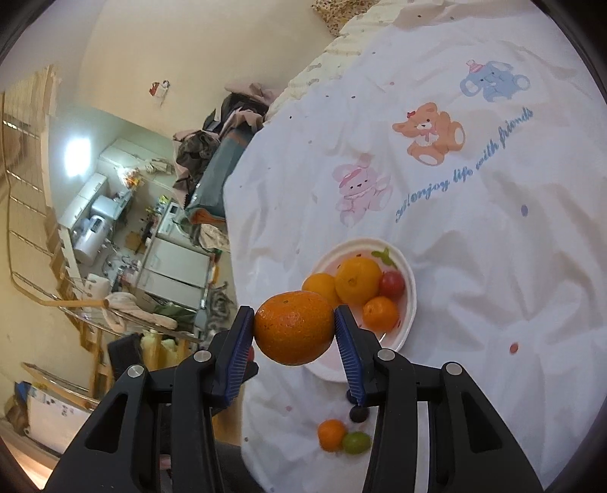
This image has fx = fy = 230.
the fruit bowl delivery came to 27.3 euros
- Tell which is farther away: the surface at x=217, y=314 or the green grape @ x=356, y=441.
= surface at x=217, y=314
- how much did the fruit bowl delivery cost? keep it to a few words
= 27.3 euros
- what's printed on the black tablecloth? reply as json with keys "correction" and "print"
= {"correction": "the tablecloth is white, not black", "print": "cartoon animals and some blue writing"}
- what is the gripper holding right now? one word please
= orange
- Where along the depth axis is the dark grape @ x=358, y=414, counting from the camera? Report lengths in millimeters.
= 216
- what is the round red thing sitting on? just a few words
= on the plate
